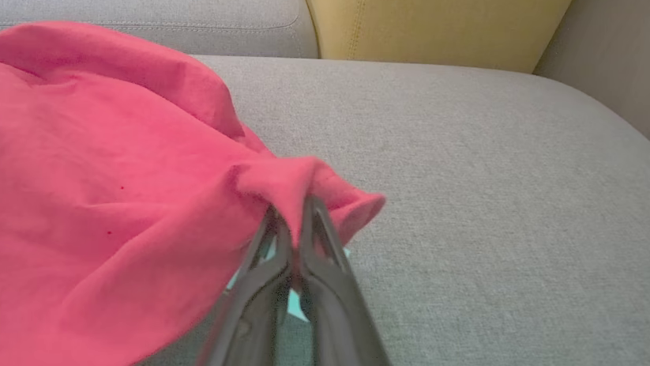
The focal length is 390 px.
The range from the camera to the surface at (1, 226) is 0.159 meters.
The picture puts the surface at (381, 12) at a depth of 0.498 meters.
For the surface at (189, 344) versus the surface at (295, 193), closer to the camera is the surface at (295, 193).
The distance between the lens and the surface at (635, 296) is 0.237 meters.
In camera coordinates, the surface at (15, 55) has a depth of 0.223 meters.
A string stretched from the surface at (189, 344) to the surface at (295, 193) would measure 0.118 meters.
